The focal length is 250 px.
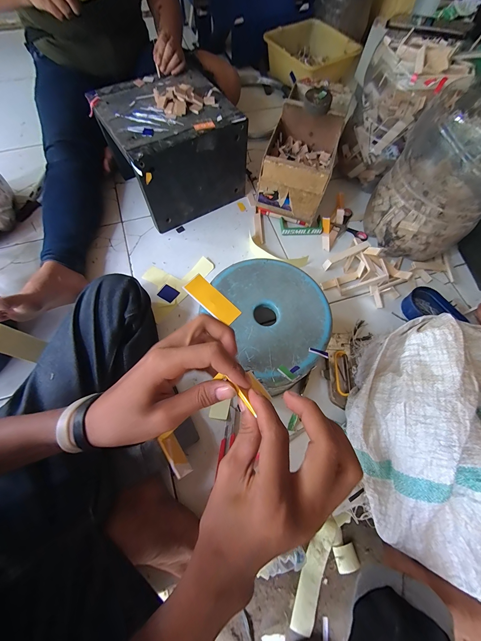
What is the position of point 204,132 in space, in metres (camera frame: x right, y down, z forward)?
(-0.078, -0.407, 0.539)

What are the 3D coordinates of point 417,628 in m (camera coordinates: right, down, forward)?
(0.250, 0.434, 0.352)

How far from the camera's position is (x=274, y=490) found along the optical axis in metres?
0.157

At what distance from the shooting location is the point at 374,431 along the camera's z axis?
17.93 inches

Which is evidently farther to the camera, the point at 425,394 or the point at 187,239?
the point at 187,239

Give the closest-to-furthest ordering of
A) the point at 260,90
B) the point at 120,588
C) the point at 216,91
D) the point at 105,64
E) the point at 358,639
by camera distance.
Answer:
the point at 120,588 < the point at 358,639 < the point at 216,91 < the point at 105,64 < the point at 260,90

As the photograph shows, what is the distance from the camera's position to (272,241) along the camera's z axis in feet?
2.274

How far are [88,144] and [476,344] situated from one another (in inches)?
39.68

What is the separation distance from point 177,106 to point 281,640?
3.618 feet

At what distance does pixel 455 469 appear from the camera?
0.365 m

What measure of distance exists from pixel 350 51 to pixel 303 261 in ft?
2.849

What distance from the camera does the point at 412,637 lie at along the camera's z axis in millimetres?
342

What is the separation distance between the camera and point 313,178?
22.19 inches

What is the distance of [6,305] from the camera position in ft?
1.437

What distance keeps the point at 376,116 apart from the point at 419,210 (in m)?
0.297

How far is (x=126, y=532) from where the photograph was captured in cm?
37.0

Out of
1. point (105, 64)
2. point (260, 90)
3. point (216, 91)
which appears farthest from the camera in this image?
point (260, 90)

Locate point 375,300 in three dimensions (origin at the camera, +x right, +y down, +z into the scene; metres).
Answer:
(0.340, -0.052, 0.630)

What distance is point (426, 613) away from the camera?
0.369m

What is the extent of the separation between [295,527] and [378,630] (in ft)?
1.338

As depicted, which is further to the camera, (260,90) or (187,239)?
(260,90)

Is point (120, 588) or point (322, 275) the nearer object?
point (120, 588)

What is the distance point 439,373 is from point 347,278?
1.009 feet
